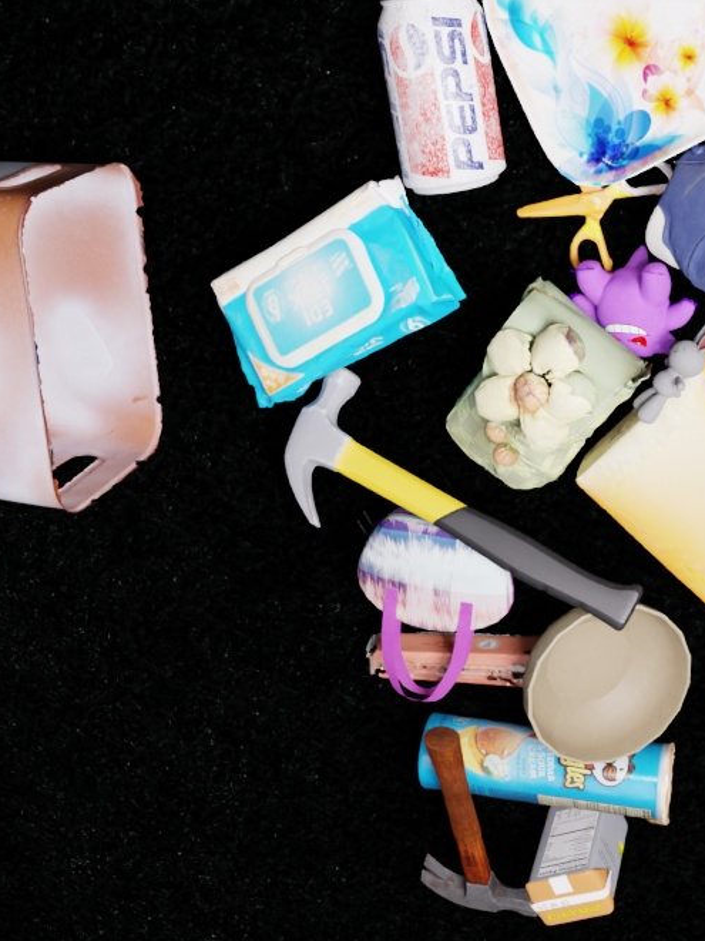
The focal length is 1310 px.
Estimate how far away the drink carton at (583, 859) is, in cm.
120.1
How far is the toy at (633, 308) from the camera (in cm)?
100.5
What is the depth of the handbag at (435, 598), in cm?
114.1
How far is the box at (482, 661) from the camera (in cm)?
119.3
